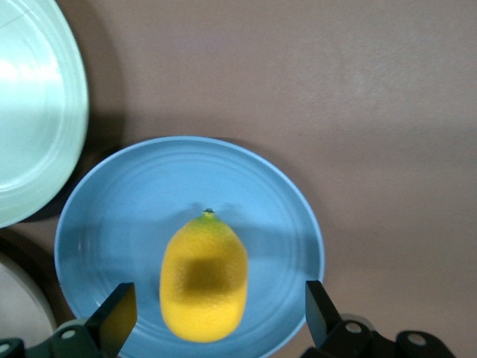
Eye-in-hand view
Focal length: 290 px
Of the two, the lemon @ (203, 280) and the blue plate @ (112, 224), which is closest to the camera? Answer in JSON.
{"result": "lemon"}
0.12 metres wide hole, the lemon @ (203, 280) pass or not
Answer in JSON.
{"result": true}
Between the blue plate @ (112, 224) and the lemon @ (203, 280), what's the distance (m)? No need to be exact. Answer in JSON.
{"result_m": 0.09}
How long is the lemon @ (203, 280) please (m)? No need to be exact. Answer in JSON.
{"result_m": 0.09}
